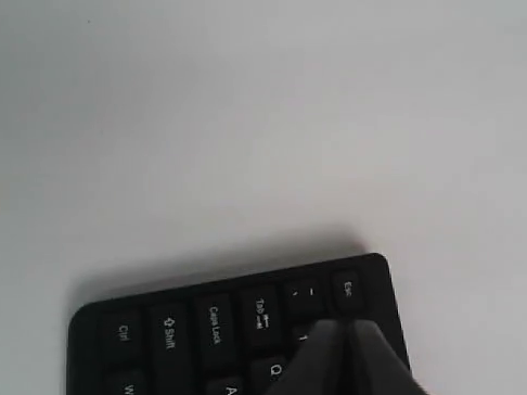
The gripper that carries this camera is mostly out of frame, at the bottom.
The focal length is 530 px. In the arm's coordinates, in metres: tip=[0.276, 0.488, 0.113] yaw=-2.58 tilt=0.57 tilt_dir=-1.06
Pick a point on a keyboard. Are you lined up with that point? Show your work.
Keyboard: pixel (169, 364)
Spot straight below the gripper: (326, 370)
Offset right in the picture ≈ -0.065 m
Offset up in the picture ≈ 0.002 m
Picture right, in the arm's axes = (cos(yaw), sin(yaw)) = (cos(-2.58), sin(-2.58)) = (-0.846, -0.533)
Picture up, in the arm's axes = (-sin(yaw), cos(yaw)) = (0.533, -0.846)
Move = offset right × picture right + offset up × picture up = -0.065 × (-0.846, -0.533) + 0.002 × (0.533, -0.846) = (0.056, 0.033) m
Goal = tip + move = (0.276, 0.488) + (0.056, 0.033) = (0.332, 0.521) m
Distance to move = √(0.056² + 0.033²) = 0.065 m
Lined up (within 0.02 m)? 0.065 ≥ 0.02, so no
